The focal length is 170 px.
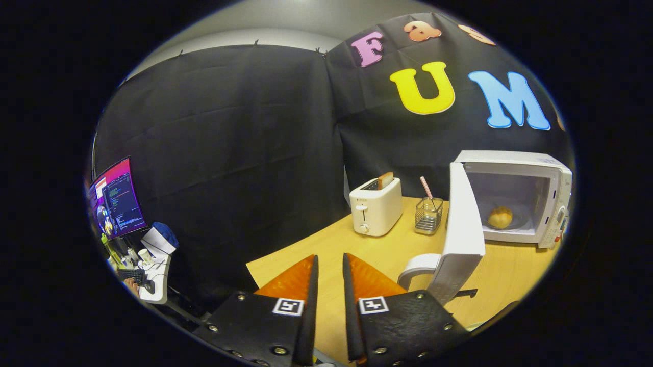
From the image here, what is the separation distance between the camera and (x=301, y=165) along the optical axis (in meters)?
0.827

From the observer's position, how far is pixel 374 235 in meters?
0.489

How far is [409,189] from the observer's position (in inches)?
30.40

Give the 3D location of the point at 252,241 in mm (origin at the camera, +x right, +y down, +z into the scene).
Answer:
(-379, 286, 708)

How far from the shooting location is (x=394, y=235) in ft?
1.556

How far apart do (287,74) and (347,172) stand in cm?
79.4

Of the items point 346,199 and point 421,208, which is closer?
point 421,208

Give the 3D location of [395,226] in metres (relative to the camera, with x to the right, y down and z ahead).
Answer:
(0.218, 0.141, 0.530)

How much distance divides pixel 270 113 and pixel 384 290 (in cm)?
85.0

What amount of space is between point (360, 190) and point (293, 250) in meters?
0.299

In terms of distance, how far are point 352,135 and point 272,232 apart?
0.751 metres

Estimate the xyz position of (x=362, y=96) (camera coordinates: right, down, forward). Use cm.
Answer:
(17.5, -59.8, 77.7)

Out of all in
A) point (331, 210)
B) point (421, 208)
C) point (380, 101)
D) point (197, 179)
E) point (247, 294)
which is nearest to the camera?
point (247, 294)

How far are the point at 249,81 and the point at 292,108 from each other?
0.302 m

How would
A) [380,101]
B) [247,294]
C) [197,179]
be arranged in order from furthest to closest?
1. [380,101]
2. [197,179]
3. [247,294]

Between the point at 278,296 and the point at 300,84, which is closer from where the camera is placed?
the point at 278,296

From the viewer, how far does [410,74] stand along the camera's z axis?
0.537 meters

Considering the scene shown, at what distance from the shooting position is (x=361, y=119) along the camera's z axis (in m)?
0.841

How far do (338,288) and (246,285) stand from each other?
0.703 meters

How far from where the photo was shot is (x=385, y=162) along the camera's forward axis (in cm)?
83.0

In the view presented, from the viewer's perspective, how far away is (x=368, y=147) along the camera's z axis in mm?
879

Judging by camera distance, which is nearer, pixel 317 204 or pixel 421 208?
pixel 421 208

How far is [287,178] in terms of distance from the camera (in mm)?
789
